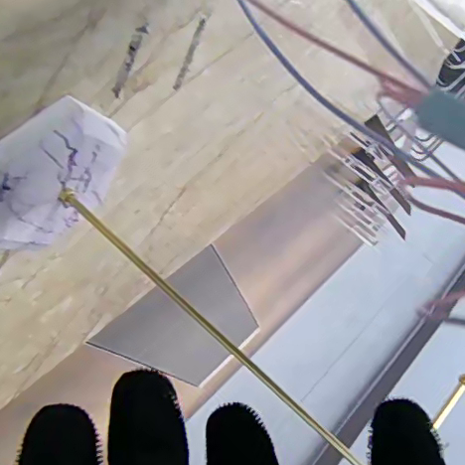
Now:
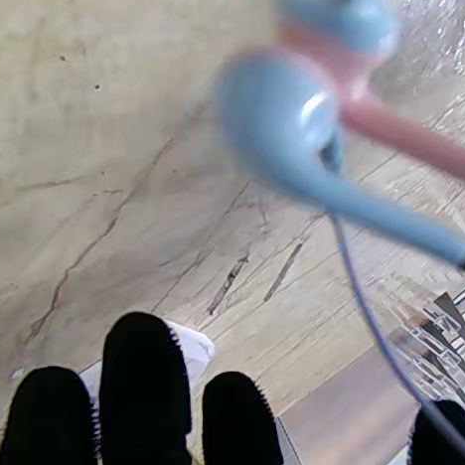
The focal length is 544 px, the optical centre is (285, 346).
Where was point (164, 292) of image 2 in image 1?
[60, 59]
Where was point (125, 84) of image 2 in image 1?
out of view
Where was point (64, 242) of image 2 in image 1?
out of view
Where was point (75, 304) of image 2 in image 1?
out of view
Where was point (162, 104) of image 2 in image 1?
out of view
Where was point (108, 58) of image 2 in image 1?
out of view
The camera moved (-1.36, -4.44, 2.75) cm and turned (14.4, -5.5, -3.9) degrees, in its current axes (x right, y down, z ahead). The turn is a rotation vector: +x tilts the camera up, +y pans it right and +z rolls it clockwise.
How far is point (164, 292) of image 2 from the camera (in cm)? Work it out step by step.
Same point in image 1: (60, 59)
Lens distortion: small
With the camera's turn undone = (60, 59) rotated by (-14.4, 5.5, 3.9) degrees = (150, 211)
Parallax in y = 211 - 292 = -81 px
Pixels from centre = 211 - 346 = -135 px
Depth = (focal length * move down - pixels from centre * move ahead) / parallax = (544 * (-4.44) - (-135) * 2.75) / (-81) = (-2415.36 - (-371.25)) / (-81) = -2044.11 / (-81) = 25.2 cm
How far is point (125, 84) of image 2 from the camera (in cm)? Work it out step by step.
Same point in image 1: out of view, so can't triangulate
Depth ≈ 15.2 cm
